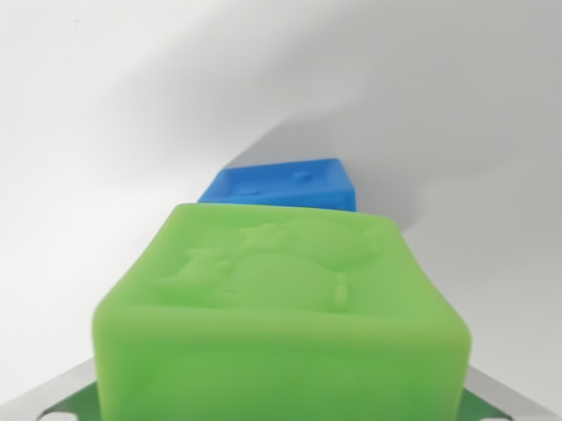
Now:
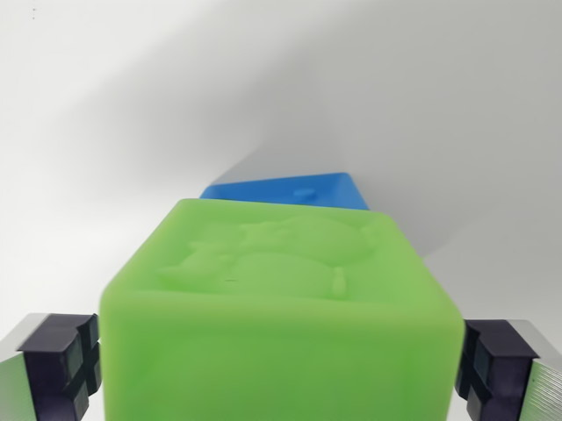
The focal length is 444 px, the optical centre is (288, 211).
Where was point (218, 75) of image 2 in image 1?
[227, 75]
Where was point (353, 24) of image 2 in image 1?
[342, 31]
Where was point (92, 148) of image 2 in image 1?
[120, 138]
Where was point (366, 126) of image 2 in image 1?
[354, 118]
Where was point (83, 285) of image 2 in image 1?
[111, 257]
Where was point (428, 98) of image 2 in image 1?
[407, 94]
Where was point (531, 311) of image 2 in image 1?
[500, 279]
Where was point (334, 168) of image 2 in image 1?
[326, 155]
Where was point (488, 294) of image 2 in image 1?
[462, 264]
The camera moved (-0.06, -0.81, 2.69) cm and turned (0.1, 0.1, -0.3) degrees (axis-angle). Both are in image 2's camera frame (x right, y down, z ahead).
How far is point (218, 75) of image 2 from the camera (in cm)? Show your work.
Match in image 1: (227, 75)
Lens distortion: small
With the camera's turn undone = (227, 75) rotated by (-0.1, -0.1, 0.3) degrees = (227, 75)
Shift in x = 227 − 218 = 9 px, too small to triangulate
Estimated depth ≈ 15.3 cm
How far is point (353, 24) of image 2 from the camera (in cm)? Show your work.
Match in image 1: (342, 31)
Lens distortion: small
With the camera's turn undone = (342, 31) rotated by (-0.1, -0.1, 0.3) degrees = (342, 32)
Shift in x = 342 − 353 = -11 px
Pixels from centre = 342 − 288 = 54 px
Depth = (focal length × move right − pixels from centre × move ahead) / shift = (444 × (-0.06) − 54 × 2.69) / (-11) = (-26.64 − 145.26) / (-11) = -171.9 / (-11) = 15.6 cm
